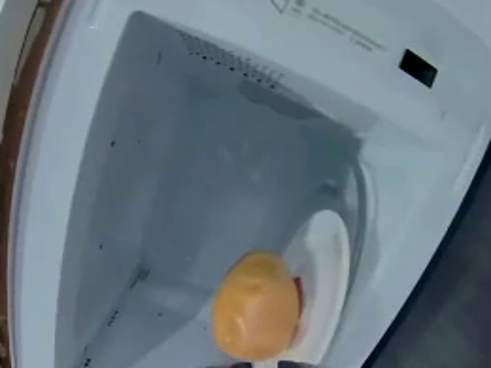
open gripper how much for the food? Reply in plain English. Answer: 0.065 meters, roughly.
